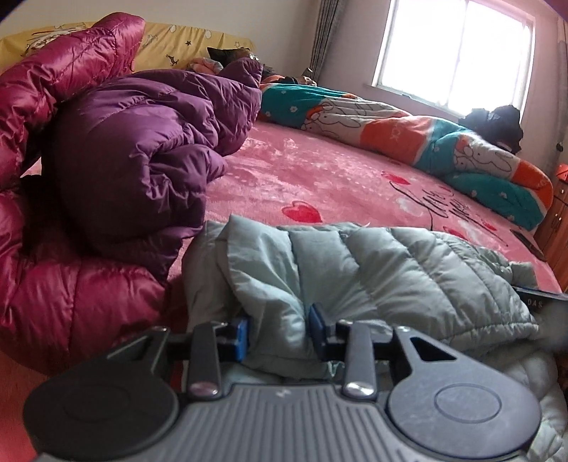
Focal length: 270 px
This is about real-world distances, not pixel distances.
Straight-line distance, the spot at [448, 181] to the spot at [160, 38]: 169 cm.
The distance separating the spot at [353, 69] and the spot at [414, 51] is roughly 66 cm.
Seen from the camera, of the spot at [160, 38] and the spot at [292, 26] the further one is the spot at [292, 26].
The real-world distance between the spot at [292, 26] and the spot at [377, 404] is approximately 281 cm.
In camera coordinates, the spot at [414, 51] has a depth of 172 cm.
In this image, the depth of the spot at [448, 181] is roughly 76 cm.
